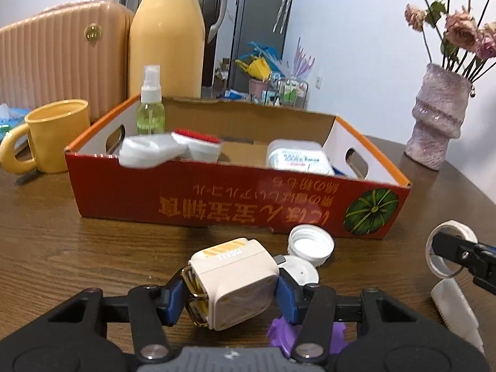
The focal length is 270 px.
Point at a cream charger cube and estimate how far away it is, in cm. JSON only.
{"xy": [234, 284], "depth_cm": 12.0}
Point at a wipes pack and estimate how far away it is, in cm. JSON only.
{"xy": [300, 158], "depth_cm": 25.0}
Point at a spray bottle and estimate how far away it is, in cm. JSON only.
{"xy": [151, 108], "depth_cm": 25.9}
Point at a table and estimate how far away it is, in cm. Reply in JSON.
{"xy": [39, 242], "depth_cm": 19.7}
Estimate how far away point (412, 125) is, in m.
0.80
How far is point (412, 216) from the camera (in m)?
0.31
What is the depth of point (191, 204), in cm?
22.3
